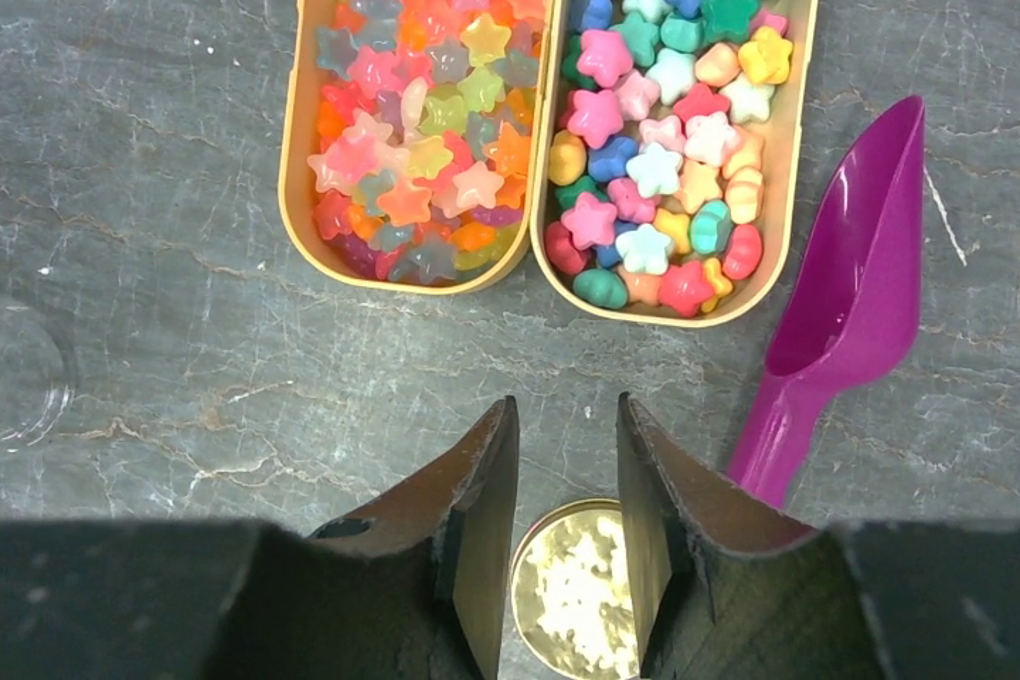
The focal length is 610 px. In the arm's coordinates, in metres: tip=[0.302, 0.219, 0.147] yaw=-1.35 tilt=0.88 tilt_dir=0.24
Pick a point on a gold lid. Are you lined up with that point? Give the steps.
Gold lid: pixel (570, 594)
Where the gripper would land if lowered vertically: (576, 376)
Error right in the picture ~ -0.002 m
Error up in the picture ~ -0.099 m
Picture right, in the arm's axes = (cos(yaw), sin(yaw)) = (cos(-1.35), sin(-1.35)) = (0.219, -0.976)
Picture up, in the arm's axes = (-sin(yaw), cos(yaw)) = (0.976, 0.219)
Move = error right * picture right + error up * picture up = -0.002 * (0.219, -0.976) + (-0.099) * (0.976, 0.219) = (-0.097, -0.020) m
Target = tip + move = (0.302, 0.219) + (-0.097, -0.020) = (0.205, 0.199) m
Distance to move = sqrt((-0.097)**2 + (-0.020)**2) = 0.099 m
Lined up (within 0.02 m)? 0.099 >= 0.02, so no
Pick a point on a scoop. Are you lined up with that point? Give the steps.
Scoop: pixel (840, 343)
Where the gripper would land if lowered vertically: (576, 376)
Error right in the picture ~ 0.099 m
Error up in the picture ~ 0.017 m
Picture right, in the arm's axes = (cos(yaw), sin(yaw)) = (cos(-1.35), sin(-1.35)) = (0.219, -0.976)
Picture up, in the arm's axes = (-sin(yaw), cos(yaw)) = (0.976, 0.219)
Move = error right * picture right + error up * picture up = 0.099 * (0.219, -0.976) + 0.017 * (0.976, 0.219) = (0.038, -0.093) m
Target = tip + move = (0.302, 0.219) + (0.038, -0.093) = (0.340, 0.126) m
Distance to move = sqrt(0.038**2 + (-0.093)**2) = 0.100 m
Lined up (within 0.02 m)? 0.100 >= 0.02, so no
